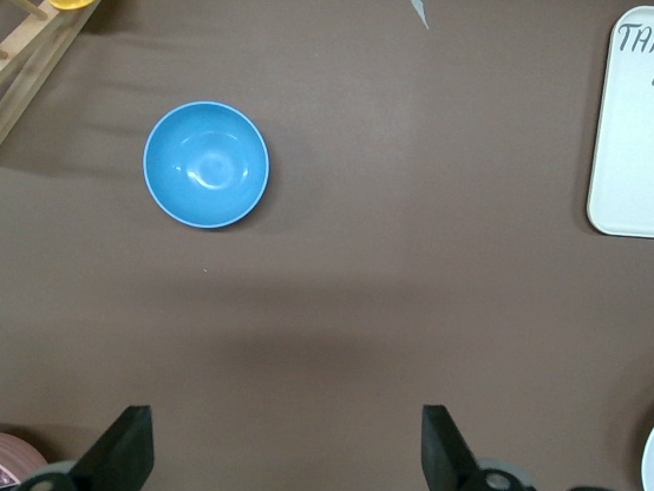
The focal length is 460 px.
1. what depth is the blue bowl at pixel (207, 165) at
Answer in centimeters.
Approximately 52.5 cm.
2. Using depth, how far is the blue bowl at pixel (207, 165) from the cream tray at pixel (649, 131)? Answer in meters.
Around 0.530 m, point to point.
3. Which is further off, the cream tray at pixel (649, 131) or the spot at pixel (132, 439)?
The cream tray at pixel (649, 131) is farther.
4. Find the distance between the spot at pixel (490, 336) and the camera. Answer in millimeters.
Around 578 mm.
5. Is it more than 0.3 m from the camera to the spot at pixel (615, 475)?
Yep
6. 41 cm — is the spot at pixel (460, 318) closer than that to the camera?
Nope
